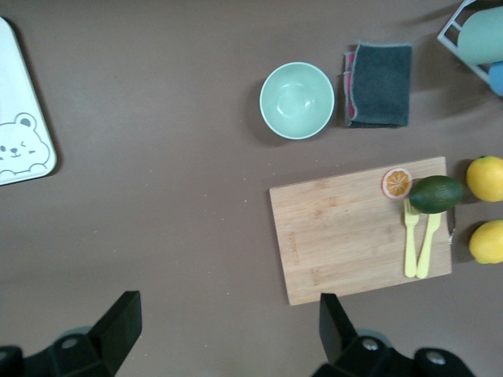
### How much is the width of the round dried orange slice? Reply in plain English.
My estimate is 2.1 inches.

